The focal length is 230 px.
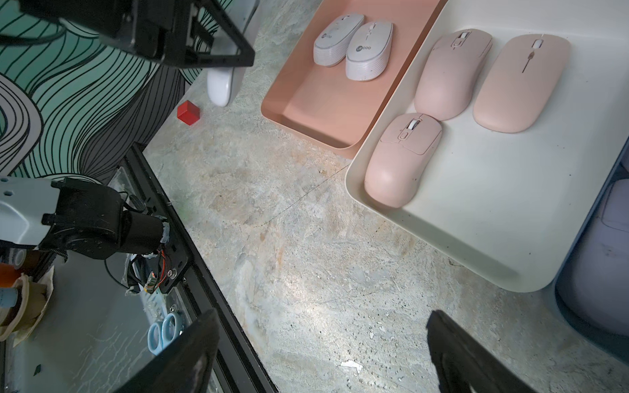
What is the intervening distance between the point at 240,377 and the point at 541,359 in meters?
0.304

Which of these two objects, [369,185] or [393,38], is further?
[393,38]

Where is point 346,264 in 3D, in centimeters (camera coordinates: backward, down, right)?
(-26.8, 7.5, 3.9)

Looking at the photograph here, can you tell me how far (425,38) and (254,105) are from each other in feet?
0.967

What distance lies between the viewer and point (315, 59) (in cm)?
37.0

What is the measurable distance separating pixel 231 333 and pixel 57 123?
0.575 m

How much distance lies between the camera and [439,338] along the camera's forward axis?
0.087 meters

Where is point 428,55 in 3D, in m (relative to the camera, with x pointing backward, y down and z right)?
(-0.284, -0.167, 0.145)

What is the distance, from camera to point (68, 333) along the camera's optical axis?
0.466 metres

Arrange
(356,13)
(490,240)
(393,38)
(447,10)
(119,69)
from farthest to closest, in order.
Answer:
1. (119,69)
2. (356,13)
3. (393,38)
4. (447,10)
5. (490,240)

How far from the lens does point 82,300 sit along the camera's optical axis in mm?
480

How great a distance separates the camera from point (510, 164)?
22.4 cm

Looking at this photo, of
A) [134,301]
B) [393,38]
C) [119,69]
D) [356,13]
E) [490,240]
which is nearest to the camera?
[490,240]

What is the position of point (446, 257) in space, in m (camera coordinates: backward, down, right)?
(-0.227, 0.058, 0.133)

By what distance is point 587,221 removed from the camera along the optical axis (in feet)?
0.571

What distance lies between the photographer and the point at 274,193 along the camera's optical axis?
348 mm

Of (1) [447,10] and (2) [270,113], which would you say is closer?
(1) [447,10]

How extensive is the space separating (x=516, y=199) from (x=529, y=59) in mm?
135

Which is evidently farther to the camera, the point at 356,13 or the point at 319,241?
the point at 356,13

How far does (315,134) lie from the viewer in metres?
0.345

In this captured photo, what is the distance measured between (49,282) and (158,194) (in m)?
0.363

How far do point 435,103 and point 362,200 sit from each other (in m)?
0.135

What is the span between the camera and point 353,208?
28.6cm
